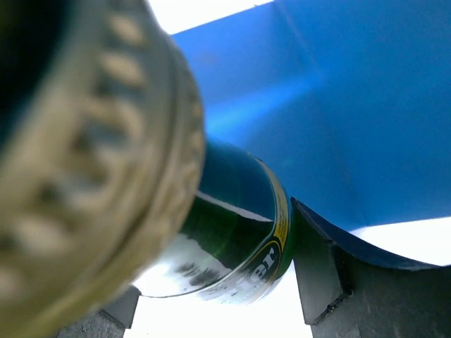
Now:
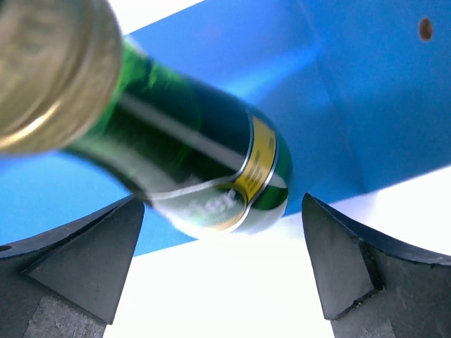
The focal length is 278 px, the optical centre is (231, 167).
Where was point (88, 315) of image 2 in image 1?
on the gripper
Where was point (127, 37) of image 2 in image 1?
hidden
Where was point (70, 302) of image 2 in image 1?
on the gripper
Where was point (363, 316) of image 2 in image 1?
on the gripper
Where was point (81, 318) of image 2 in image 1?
on the gripper
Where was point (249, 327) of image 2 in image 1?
out of view
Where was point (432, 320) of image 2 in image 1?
on the gripper
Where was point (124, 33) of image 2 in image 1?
hidden
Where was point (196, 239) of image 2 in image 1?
hidden
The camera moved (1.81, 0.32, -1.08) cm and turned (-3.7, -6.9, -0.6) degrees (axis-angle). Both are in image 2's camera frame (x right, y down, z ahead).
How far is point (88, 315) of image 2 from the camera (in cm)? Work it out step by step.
In image 1: it moves with the camera, so can't triangulate
Depth by eye ≈ 9.5 cm
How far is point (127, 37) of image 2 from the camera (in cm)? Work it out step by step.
In image 1: hidden, so can't triangulate
Depth by eye ≈ 25.8 cm
